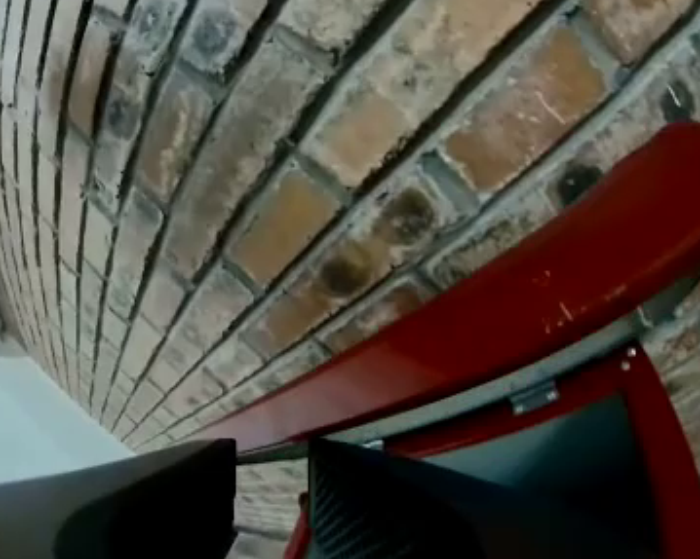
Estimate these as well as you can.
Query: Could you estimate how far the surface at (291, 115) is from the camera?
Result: ~18.1 cm
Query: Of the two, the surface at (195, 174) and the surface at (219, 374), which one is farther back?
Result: the surface at (219, 374)
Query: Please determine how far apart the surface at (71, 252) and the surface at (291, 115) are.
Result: ~39.6 cm
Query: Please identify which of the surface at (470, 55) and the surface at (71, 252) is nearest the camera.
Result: the surface at (470, 55)
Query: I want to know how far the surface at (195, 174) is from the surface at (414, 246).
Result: ~18.1 cm
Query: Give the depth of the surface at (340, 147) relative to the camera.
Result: ~18.8 cm
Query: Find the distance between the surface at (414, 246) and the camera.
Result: ~21.2 cm
